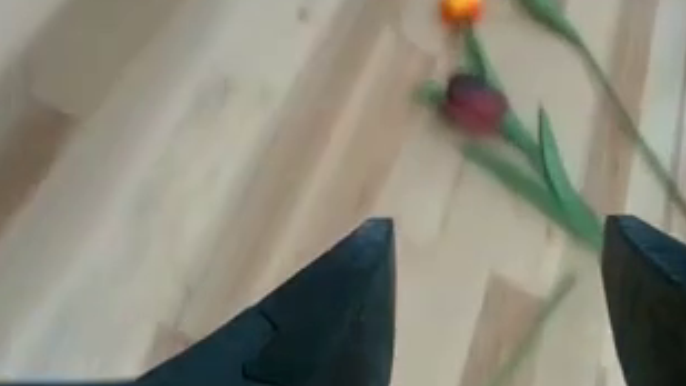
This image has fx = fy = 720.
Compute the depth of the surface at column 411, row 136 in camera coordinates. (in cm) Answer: 50 cm
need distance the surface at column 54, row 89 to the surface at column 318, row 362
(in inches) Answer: 16 in
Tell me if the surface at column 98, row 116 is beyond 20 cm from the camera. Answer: Yes
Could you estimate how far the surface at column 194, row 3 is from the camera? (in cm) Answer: 49 cm
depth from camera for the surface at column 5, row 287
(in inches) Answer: 15 in
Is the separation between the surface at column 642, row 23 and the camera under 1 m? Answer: Yes
